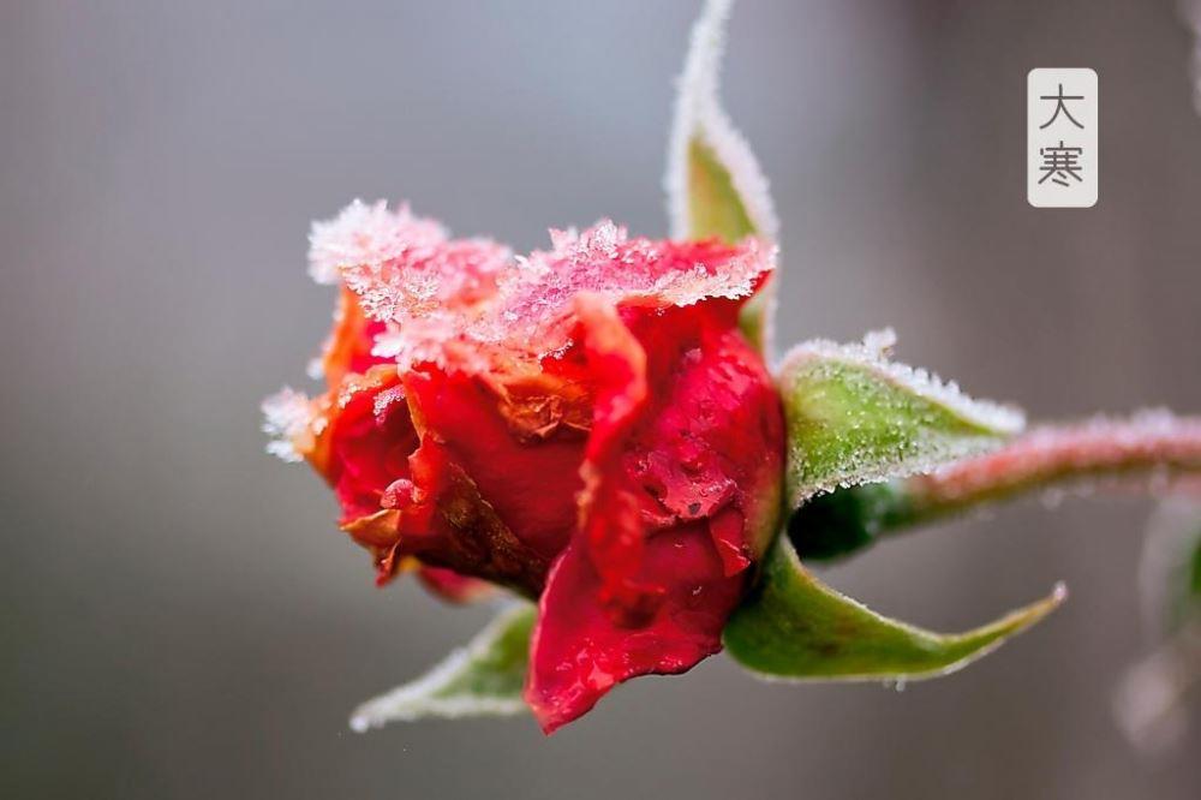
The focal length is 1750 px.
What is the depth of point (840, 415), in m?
0.137
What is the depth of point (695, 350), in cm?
13.3
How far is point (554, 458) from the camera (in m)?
0.125
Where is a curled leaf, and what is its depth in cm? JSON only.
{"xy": [850, 631], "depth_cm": 13.6}
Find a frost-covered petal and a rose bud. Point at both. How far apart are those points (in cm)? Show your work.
Frost-covered petal: pixel (656, 505), depth: about 12.6 cm
Rose bud: pixel (549, 434), depth: about 12.4 cm
Gap in the image plane: about 0.9 cm
Depth gap = 12.6 - 12.4 = 0.2 cm
Straight-line distance = sqrt(gap in the image plane^2 + depth gap^2) = sqrt(0.9^2 + 0.2^2) = 0.9 cm
